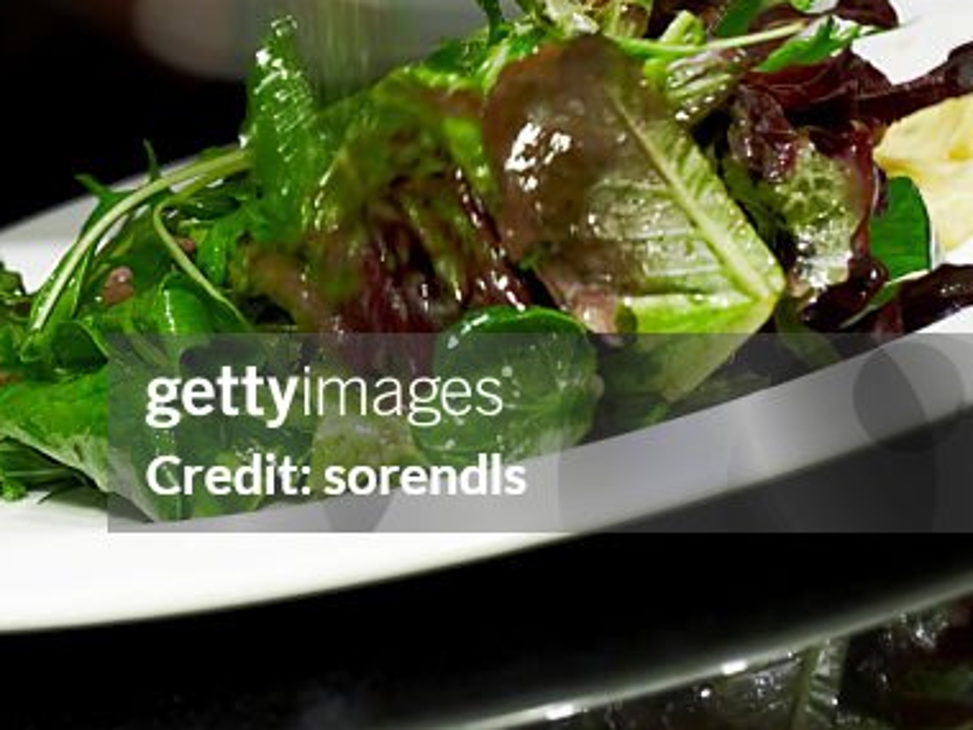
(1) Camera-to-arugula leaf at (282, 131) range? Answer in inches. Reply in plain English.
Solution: Depth: 31.7 inches.
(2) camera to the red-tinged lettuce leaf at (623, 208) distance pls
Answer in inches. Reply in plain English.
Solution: 29.7 inches or so.
